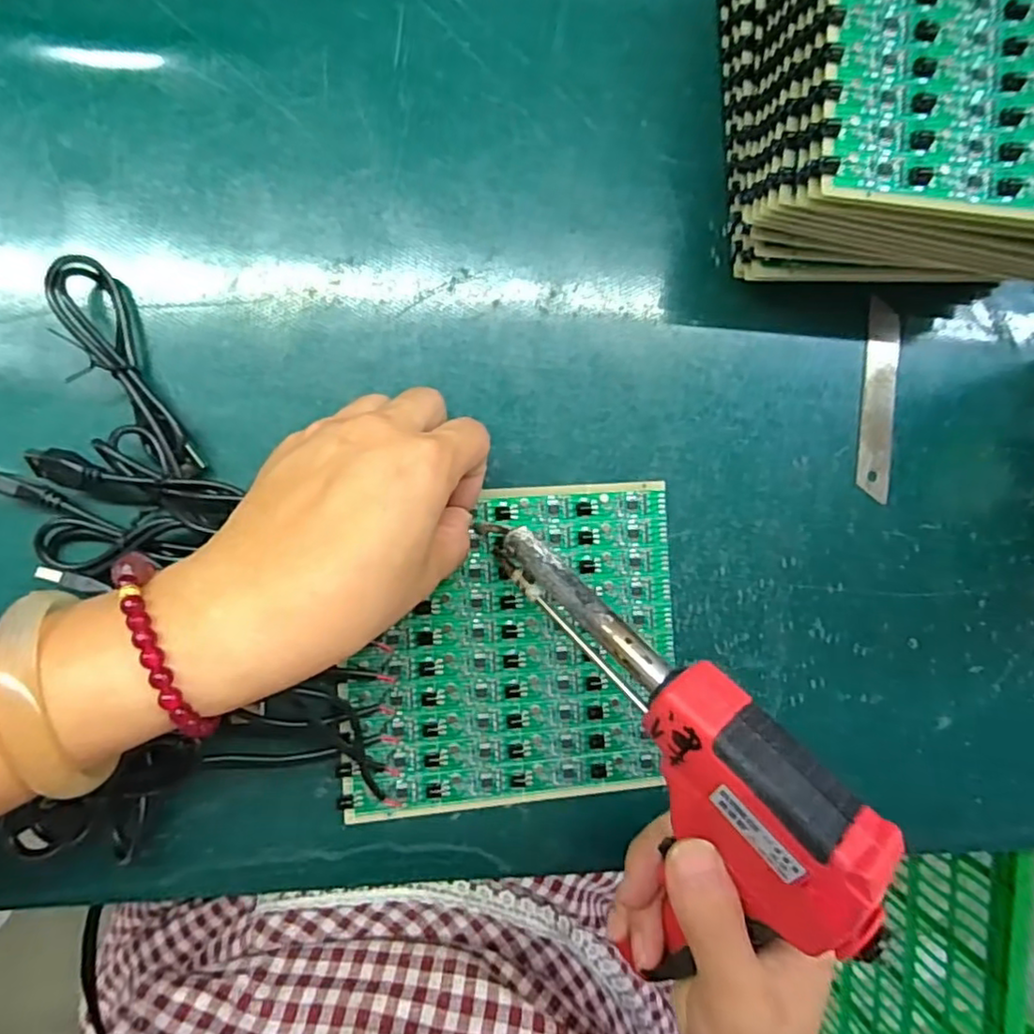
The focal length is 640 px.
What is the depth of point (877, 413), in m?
0.319
